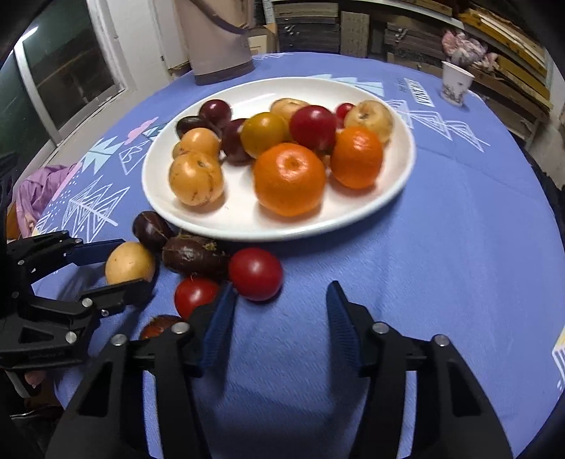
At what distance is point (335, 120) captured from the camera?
124 millimetres

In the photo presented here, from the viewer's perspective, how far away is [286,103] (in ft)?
0.613

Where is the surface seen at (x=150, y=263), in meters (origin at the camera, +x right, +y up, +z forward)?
(-0.092, -0.022, 0.135)

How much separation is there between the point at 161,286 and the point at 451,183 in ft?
0.895

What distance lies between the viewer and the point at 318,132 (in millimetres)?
124

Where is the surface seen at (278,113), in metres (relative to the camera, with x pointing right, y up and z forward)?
(-0.001, 0.115, 0.186)

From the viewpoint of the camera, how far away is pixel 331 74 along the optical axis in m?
0.351

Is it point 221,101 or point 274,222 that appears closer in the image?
point 274,222

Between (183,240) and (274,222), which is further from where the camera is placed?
(274,222)

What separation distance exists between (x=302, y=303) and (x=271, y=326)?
0.023 metres

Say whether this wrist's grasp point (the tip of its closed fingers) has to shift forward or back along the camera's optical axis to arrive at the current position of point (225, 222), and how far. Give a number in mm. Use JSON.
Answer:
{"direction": "forward", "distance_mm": 24}

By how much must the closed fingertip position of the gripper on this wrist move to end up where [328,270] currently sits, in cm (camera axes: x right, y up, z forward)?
(3.0, 1.3, 0.4)

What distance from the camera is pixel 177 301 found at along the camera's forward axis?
0.359 ft

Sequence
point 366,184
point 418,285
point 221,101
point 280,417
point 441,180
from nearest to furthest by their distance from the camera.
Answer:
1. point 280,417
2. point 418,285
3. point 366,184
4. point 441,180
5. point 221,101

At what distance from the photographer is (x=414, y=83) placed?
1.064 feet

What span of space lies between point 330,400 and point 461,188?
217 millimetres

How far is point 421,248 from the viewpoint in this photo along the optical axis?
0.132 m

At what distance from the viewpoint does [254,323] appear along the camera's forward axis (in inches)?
4.73

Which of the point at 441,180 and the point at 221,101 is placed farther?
the point at 221,101

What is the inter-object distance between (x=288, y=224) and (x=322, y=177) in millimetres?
38

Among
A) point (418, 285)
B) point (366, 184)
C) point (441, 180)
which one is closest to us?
point (418, 285)

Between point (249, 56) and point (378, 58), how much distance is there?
1.112 metres

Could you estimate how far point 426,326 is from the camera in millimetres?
102

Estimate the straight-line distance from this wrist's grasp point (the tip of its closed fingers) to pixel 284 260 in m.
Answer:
0.022

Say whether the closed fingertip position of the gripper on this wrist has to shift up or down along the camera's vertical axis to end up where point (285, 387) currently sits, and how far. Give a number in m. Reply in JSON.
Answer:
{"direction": "down", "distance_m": 0.048}

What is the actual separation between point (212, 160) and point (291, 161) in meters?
0.065

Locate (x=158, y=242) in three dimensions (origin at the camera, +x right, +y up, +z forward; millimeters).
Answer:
(-79, -7, 127)
